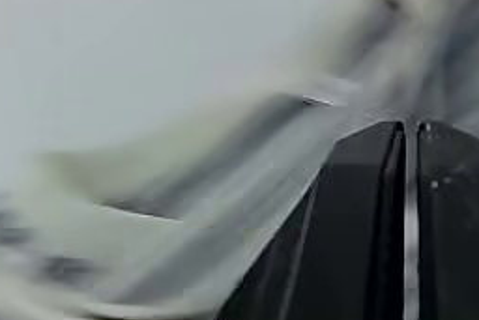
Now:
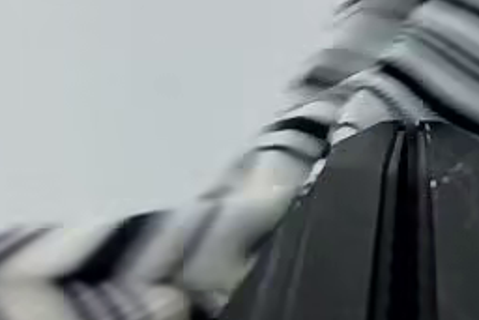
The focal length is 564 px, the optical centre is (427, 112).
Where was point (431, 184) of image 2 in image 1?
on the gripper
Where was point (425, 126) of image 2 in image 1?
on the gripper
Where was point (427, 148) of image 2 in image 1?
on the gripper
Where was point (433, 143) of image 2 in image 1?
on the gripper
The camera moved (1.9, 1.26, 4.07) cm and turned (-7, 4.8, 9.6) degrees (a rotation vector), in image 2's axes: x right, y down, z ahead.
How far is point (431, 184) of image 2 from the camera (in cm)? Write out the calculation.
Same point in image 1: it moves with the camera, so can't triangulate
Depth ~ 7.1 cm
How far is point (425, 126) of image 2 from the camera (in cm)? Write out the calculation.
Same point in image 1: it moves with the camera, so can't triangulate
Depth ~ 8.4 cm
